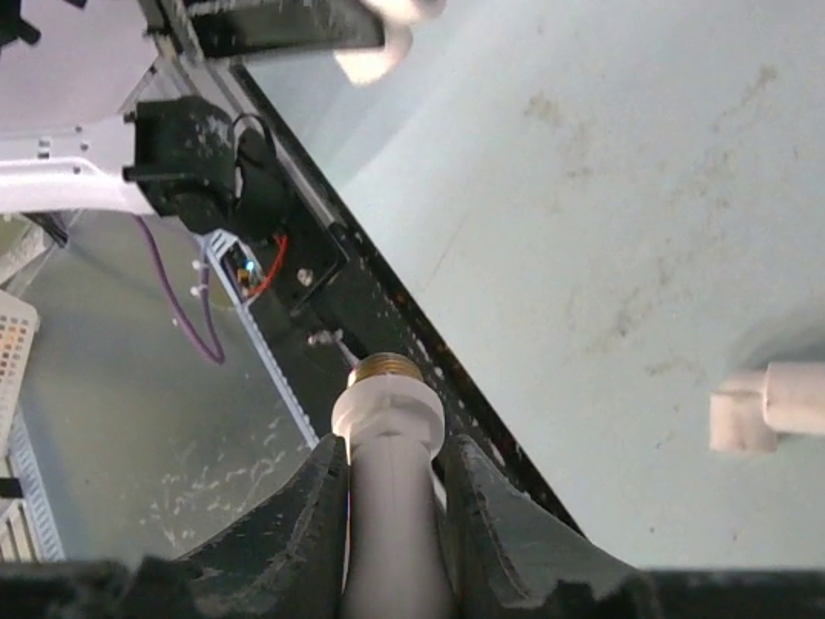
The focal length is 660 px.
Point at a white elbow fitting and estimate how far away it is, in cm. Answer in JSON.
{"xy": [776, 402], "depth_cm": 34.0}
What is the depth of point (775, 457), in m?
0.37
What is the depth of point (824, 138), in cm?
38.1
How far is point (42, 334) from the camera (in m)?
0.80
